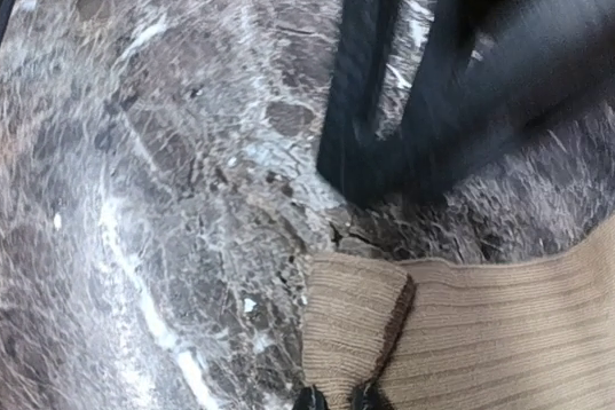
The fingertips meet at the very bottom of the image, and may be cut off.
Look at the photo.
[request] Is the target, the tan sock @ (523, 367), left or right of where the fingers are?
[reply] Right
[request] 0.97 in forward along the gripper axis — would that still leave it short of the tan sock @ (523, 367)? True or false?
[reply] False
